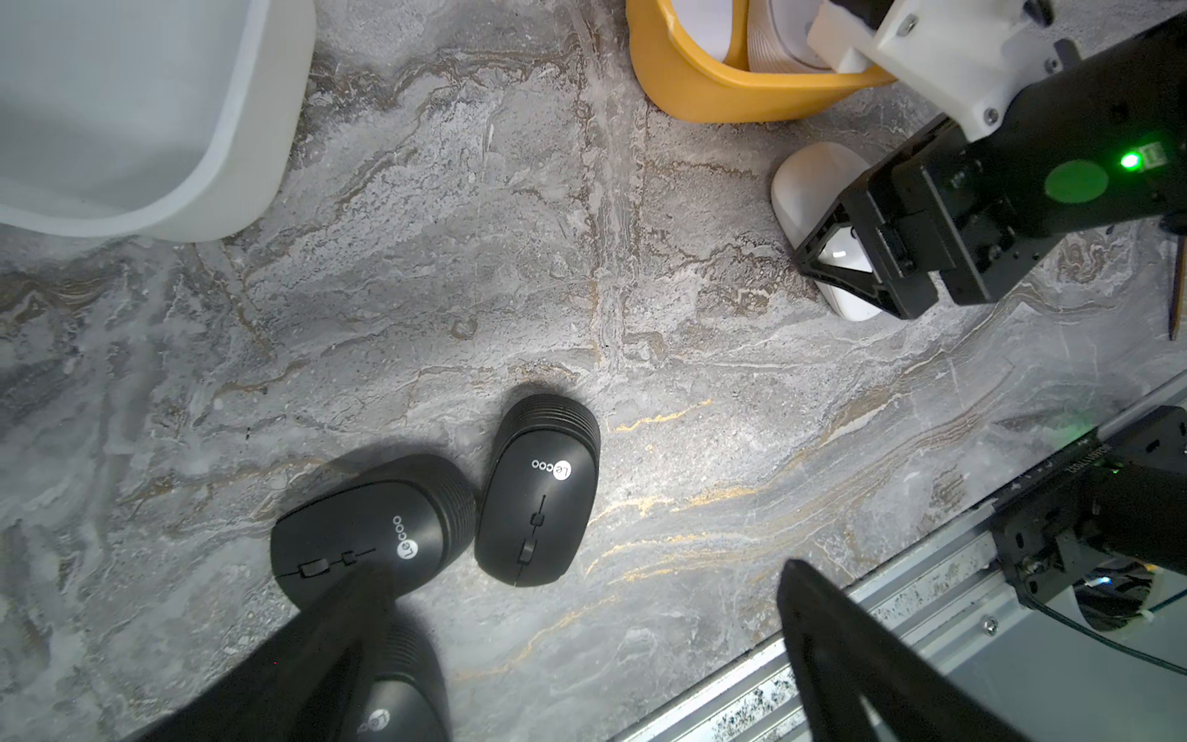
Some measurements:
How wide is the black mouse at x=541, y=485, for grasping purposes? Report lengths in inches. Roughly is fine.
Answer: 2 inches.
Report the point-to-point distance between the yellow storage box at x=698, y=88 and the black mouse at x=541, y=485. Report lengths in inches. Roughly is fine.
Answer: 8 inches.
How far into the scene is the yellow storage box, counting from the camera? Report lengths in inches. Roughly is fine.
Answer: 8 inches.
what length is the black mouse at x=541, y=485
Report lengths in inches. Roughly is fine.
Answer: 4 inches.
